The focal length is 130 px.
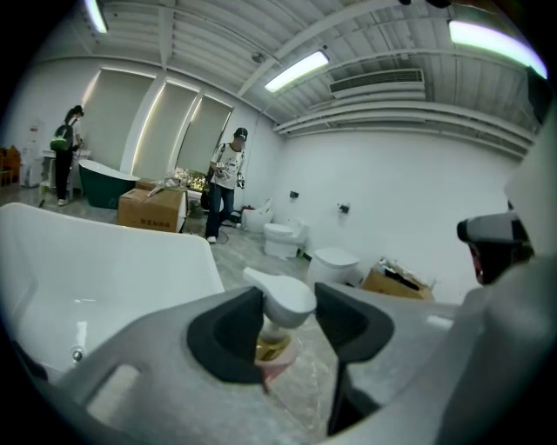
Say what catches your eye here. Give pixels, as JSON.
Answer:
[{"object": "bottle", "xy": [280, 298]}]

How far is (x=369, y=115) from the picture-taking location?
1.433m

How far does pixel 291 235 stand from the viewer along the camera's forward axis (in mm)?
2031

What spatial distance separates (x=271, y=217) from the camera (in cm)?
285.1

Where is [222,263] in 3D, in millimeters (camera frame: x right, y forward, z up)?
(-692, 1351, -507)

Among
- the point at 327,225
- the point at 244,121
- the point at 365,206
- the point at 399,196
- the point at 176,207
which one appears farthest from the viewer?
the point at 244,121

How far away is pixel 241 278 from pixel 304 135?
10.435ft

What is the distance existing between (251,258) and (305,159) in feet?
7.448

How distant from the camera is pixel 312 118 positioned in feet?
6.904

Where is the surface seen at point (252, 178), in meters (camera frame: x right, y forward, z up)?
(-0.760, 3.064, 0.972)

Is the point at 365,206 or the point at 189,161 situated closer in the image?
the point at 365,206

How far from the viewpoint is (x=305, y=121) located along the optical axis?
230.9 centimetres

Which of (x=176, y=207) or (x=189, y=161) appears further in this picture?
(x=189, y=161)

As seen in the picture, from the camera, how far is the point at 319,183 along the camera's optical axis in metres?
2.377

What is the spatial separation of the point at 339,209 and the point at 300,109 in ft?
7.662

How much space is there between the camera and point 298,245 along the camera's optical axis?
2148 mm

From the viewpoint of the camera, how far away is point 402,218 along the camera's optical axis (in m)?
1.381

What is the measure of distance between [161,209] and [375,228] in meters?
2.638
